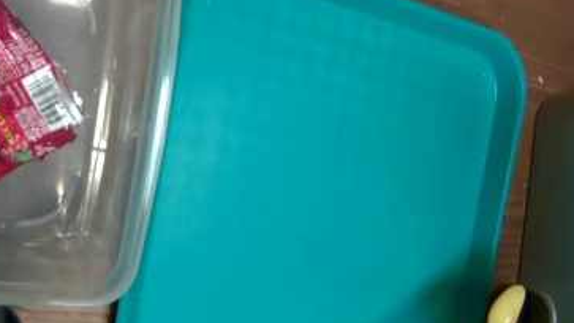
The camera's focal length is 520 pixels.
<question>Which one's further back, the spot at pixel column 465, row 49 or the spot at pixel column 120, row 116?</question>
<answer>the spot at pixel column 465, row 49</answer>
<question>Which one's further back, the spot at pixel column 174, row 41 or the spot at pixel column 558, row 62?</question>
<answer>the spot at pixel column 558, row 62</answer>
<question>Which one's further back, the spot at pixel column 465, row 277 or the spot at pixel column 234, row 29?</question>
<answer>the spot at pixel column 465, row 277</answer>
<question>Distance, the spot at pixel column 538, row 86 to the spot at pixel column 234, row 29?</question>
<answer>29.1 centimetres</answer>
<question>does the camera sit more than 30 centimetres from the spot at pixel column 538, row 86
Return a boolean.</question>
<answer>true</answer>
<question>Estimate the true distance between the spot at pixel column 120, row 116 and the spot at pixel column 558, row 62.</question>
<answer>39.8 centimetres</answer>
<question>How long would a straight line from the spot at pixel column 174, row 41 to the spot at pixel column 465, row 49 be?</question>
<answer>29.6 centimetres</answer>
